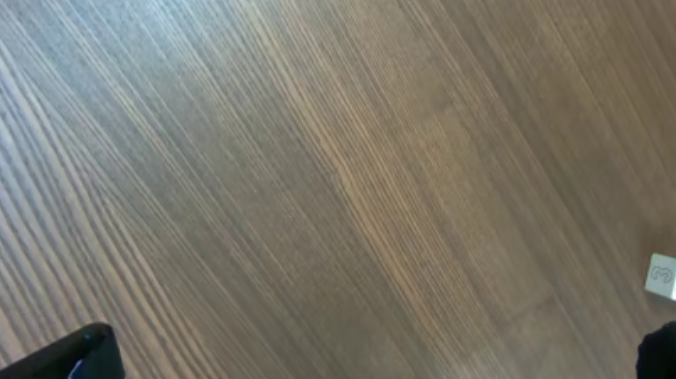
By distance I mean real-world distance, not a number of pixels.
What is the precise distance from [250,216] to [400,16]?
0.545 feet

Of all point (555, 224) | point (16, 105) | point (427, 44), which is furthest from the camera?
point (555, 224)

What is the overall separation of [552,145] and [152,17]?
0.935 feet

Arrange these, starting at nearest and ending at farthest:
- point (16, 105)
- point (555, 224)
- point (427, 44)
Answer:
point (16, 105), point (427, 44), point (555, 224)

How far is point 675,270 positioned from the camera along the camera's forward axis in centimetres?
39.2

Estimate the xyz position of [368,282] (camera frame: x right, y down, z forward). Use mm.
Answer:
(21, 62, 371)

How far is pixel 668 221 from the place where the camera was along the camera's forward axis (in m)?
0.419

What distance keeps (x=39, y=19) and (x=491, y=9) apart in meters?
0.286

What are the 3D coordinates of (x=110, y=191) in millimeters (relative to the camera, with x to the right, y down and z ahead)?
(-133, 1, 337)

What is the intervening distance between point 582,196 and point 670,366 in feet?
1.118

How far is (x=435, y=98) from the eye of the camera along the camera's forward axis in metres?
0.373

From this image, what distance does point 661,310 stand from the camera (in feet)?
1.386

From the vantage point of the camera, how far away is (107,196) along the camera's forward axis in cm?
33.6

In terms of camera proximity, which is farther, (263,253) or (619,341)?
(619,341)

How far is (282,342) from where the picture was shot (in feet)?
1.190

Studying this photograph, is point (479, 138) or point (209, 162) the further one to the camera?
point (479, 138)

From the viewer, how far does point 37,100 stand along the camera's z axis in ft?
1.070

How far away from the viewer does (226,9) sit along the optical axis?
34.2cm

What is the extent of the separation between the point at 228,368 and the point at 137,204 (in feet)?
0.381

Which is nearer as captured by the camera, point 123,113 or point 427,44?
point 123,113

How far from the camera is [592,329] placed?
41.0 centimetres

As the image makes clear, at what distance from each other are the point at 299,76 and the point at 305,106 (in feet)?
0.065

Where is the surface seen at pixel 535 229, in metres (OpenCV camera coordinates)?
(0.146, 0.030, 0.395)
